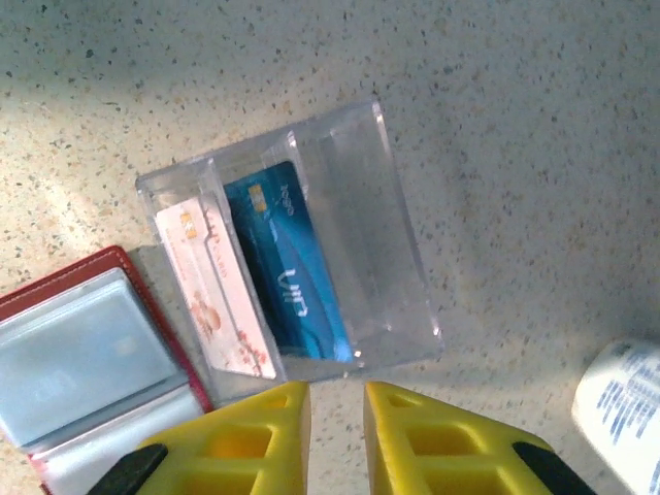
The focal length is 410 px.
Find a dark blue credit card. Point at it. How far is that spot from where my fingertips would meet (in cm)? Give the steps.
Where the fingertips would meet: at (337, 401), depth ≈ 9.3 cm
Dark blue credit card: at (273, 227), depth ≈ 17.0 cm
Forward = object depth - fingertip depth = 17.0 - 9.3 = 7.7 cm
Right of the fingertips ≈ -2.6 cm
Down from the fingertips ≈ -4.5 cm
Straight-line distance = sqrt(forward^2 + right^2 + down^2) = sqrt(7.7^2 + (-2.6)^2 + (-4.5)^2) = 9.3 cm
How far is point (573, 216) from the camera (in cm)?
22.0
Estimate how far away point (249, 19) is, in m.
0.197
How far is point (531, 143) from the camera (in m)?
0.213
